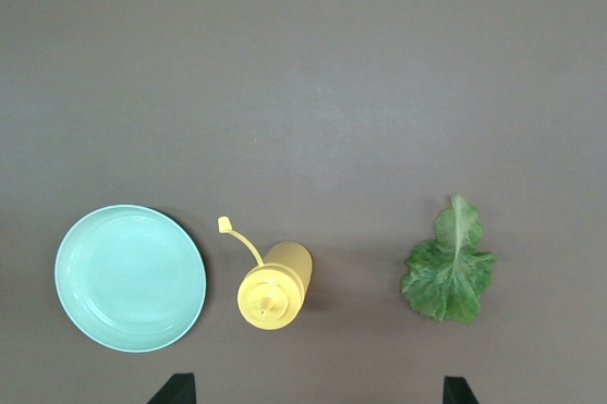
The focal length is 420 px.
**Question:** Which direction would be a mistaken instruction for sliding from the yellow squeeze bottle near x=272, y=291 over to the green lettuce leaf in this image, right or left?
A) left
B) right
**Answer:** A)

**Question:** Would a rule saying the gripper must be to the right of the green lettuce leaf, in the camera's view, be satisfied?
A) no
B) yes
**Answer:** A)

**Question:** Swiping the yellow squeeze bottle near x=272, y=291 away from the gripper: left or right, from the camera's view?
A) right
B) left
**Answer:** B)

